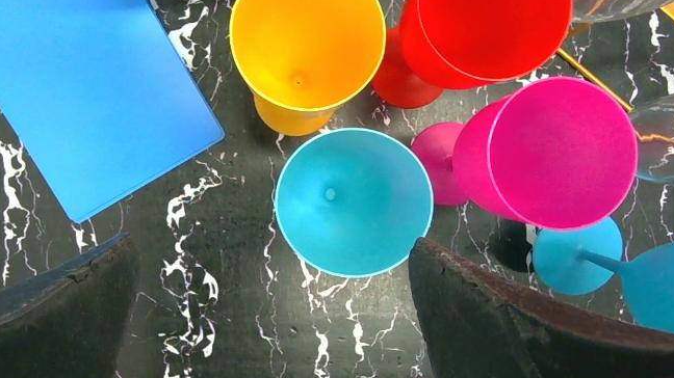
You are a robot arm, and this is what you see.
**The distance from the gripper fingertips to the blue cup @ (354, 187) is what? [m] No need to be exact.**
0.19

